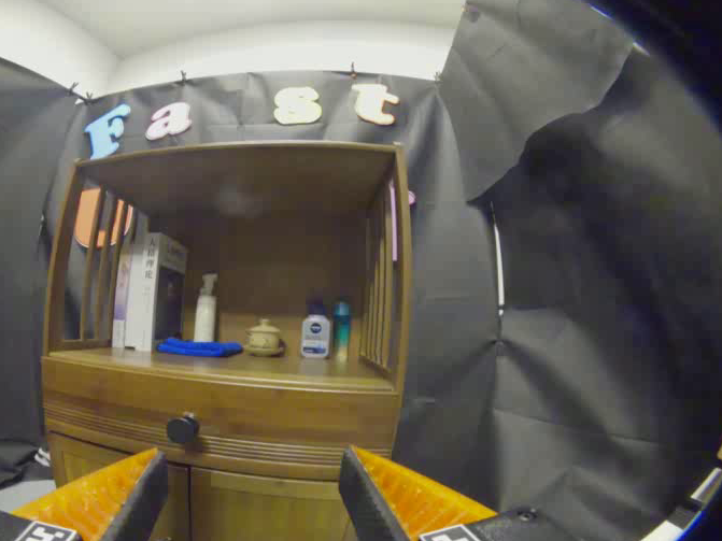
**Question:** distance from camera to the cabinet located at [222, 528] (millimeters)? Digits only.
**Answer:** 337

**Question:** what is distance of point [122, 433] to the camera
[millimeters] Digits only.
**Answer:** 346

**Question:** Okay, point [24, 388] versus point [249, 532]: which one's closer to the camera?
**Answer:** point [249, 532]

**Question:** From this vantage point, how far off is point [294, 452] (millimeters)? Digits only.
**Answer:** 379

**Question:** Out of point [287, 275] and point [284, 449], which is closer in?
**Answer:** point [284, 449]

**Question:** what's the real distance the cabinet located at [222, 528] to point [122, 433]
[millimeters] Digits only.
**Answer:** 228

